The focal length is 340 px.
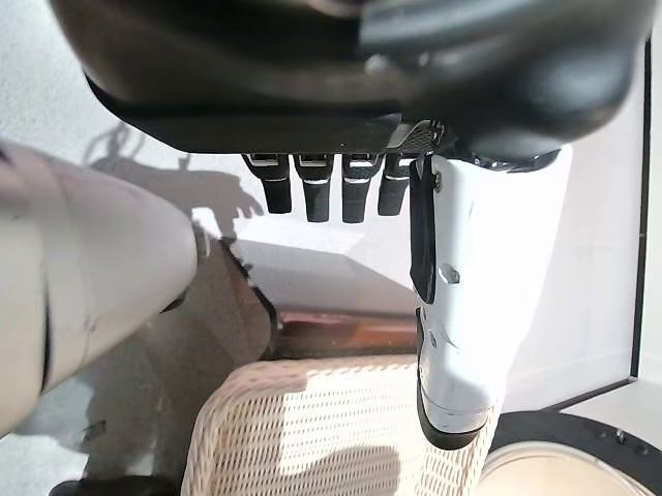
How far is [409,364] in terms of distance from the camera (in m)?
0.310

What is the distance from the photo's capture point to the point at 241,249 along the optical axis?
0.643 meters

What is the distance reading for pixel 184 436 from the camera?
0.604 metres
